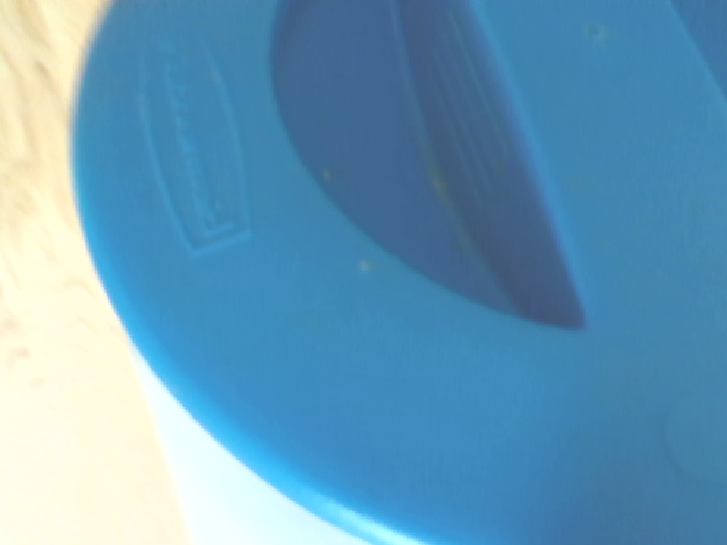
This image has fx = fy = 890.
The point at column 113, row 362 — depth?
368 millimetres.
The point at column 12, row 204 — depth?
343 millimetres.
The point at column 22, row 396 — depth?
371 millimetres.
